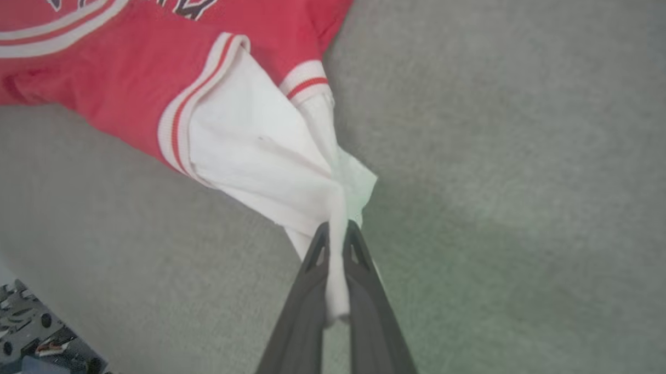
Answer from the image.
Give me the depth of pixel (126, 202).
17.2 cm
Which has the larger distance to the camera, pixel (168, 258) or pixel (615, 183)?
pixel (168, 258)
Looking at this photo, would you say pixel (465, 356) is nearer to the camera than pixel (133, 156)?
yep
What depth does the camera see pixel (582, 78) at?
13.3 cm
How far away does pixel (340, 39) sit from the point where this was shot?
15.2 cm
